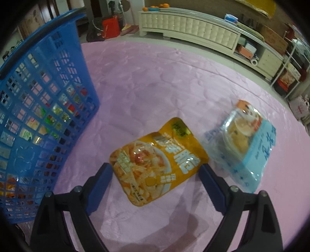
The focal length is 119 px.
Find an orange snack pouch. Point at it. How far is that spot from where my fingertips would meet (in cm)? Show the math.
Where the fingertips would meet: pixel (156, 164), depth ≈ 12.9 cm
Orange snack pouch: pixel (155, 161), depth ≈ 10.7 cm
Ahead = object depth - fingertip depth = 10.7 - 12.9 = -2.2 cm
Right of the fingertips ≈ -0.1 cm
Down from the fingertips ≈ -0.9 cm
Total distance = √(ahead² + right² + down²) = √((-2.2)² + (-0.1)² + (-0.9)²) = 2.4 cm
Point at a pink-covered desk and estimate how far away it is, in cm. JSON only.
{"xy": [155, 77], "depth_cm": 16.2}
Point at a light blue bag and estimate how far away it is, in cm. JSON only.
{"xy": [246, 143], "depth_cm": 8.1}
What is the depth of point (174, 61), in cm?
18.0
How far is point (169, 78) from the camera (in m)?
0.161
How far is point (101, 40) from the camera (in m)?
1.162
